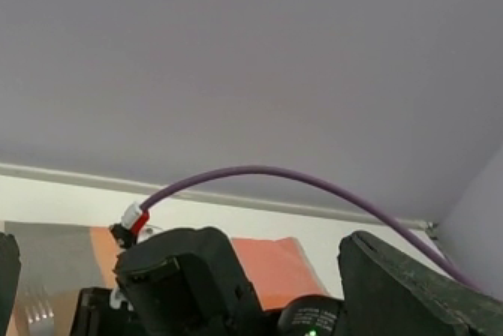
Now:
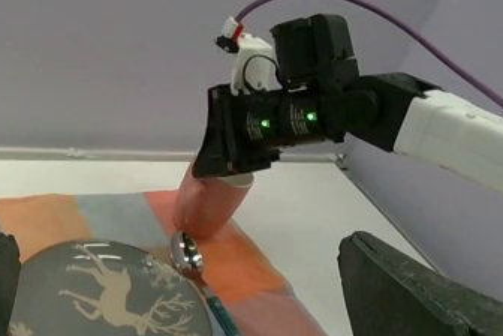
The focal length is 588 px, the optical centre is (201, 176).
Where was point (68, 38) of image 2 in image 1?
[180, 82]
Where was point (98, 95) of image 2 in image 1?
[200, 138]
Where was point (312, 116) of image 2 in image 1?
moved
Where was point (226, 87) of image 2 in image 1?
moved
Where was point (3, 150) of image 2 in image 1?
[106, 180]
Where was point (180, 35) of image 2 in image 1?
[287, 89]
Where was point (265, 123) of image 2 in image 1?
moved
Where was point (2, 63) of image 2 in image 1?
[117, 100]
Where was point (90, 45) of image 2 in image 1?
[200, 91]
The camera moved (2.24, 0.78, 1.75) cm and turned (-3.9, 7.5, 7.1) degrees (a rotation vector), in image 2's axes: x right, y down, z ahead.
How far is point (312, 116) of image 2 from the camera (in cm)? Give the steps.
Match in image 1: it moved, so can't triangulate
Depth by eye ≈ 55.5 cm
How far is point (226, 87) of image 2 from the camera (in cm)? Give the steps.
Match in image 1: it moved, so can't triangulate
Depth by eye ≈ 62.7 cm
